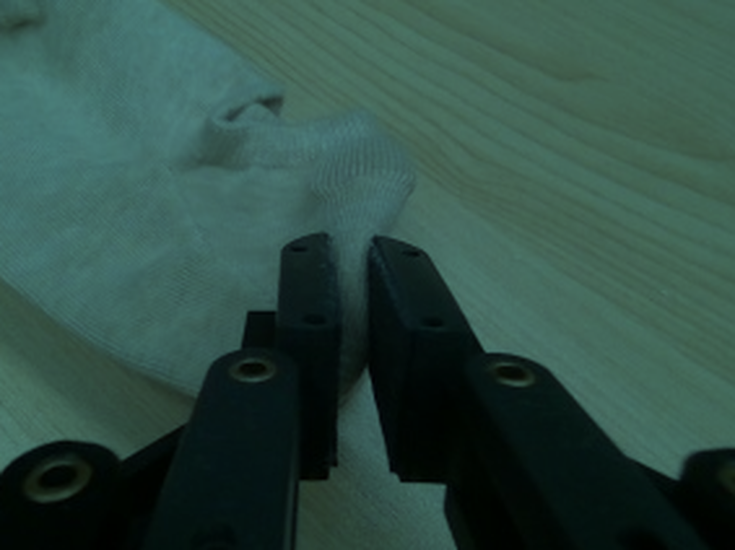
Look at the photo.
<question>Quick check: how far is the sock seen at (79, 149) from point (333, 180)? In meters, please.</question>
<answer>0.070m</answer>
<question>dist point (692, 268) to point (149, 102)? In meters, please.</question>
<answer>0.156m</answer>
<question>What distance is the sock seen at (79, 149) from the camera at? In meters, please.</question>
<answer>0.139m</answer>
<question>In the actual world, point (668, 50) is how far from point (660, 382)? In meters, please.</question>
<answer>0.140m</answer>
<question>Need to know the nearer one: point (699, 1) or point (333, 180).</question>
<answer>Point (333, 180)</answer>
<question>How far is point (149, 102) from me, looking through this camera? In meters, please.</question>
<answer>0.147m</answer>
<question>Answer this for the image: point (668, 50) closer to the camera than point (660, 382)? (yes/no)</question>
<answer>No</answer>
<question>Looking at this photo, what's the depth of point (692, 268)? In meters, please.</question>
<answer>0.166m</answer>
